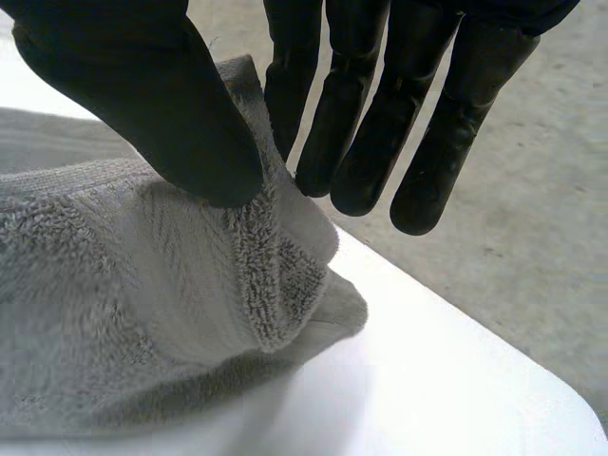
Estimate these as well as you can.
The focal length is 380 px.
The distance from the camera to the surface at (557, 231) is 53.3 cm.
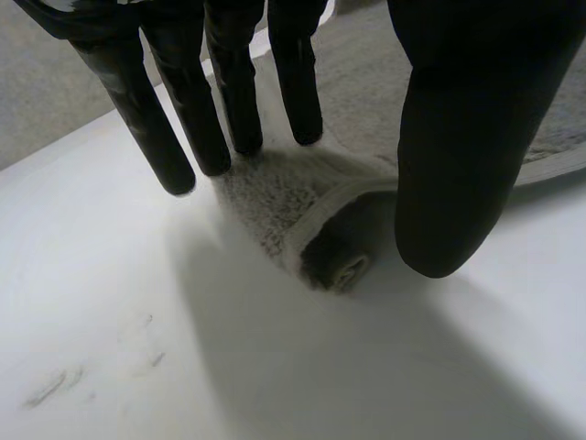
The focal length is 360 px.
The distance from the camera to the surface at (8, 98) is 54.7 cm.
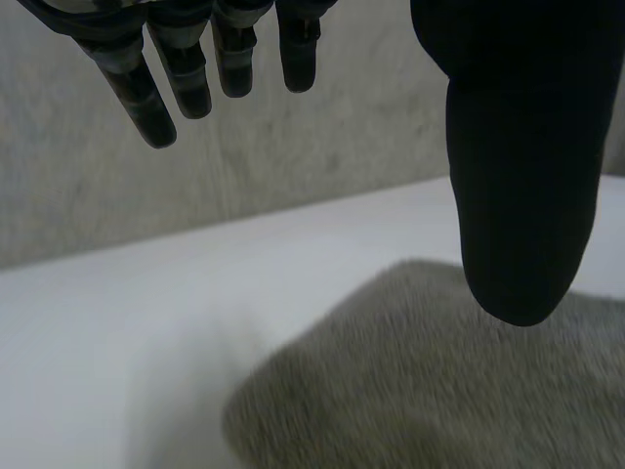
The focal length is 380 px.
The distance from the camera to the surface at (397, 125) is 75.1 cm.
